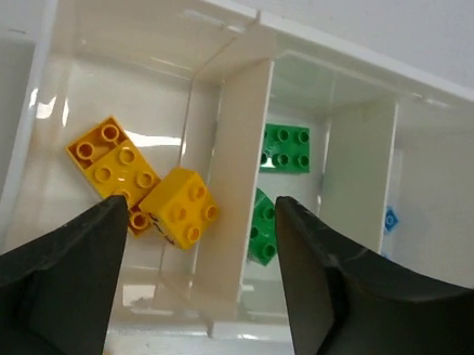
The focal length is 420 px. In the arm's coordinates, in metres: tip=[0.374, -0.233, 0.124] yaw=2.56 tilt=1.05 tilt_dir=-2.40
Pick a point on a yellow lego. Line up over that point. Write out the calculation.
Yellow lego: pixel (181, 207)
Going straight down, the gripper lands at: (153, 205)
Error right in the image ≈ 0.014 m
Error up in the image ≈ -0.001 m
Image right, in the arm's axes = (cos(yaw), sin(yaw)) = (cos(2.56), sin(2.56)) = (-0.836, 0.549)
Image up, in the arm's axes = (-sin(yaw), cos(yaw)) = (-0.549, -0.836)
Move = error right × image right + error up × image up = 0.014 × (-0.836, 0.549) + (-0.001) × (-0.549, -0.836) = (-0.011, 0.009) m
Goal = tip + move = (0.374, -0.233) + (-0.011, 0.009) = (0.363, -0.224) m
Distance to move = √((-0.011)² + 0.009²) = 0.014 m
Lined up before moving (within 0.02 m)? 0.014 < 0.02, so yes
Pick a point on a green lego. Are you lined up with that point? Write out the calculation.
Green lego: pixel (287, 143)
Going straight down, the gripper lands at: (153, 205)
Error right in the image ≈ 0.096 m
Error up in the image ≈ 0.042 m
Image right, in the arm's axes = (cos(yaw), sin(yaw)) = (cos(2.56), sin(2.56)) = (-0.836, 0.549)
Image up, in the arm's axes = (-sin(yaw), cos(yaw)) = (-0.549, -0.836)
Move = error right × image right + error up × image up = 0.096 × (-0.836, 0.549) + 0.042 × (-0.549, -0.836) = (-0.103, 0.018) m
Goal = tip + move = (0.374, -0.233) + (-0.103, 0.018) = (0.271, -0.215) m
Distance to move = √((-0.103)² + 0.018²) = 0.105 m
Lined up (within 0.02 m)? 0.105 ≥ 0.02, so no
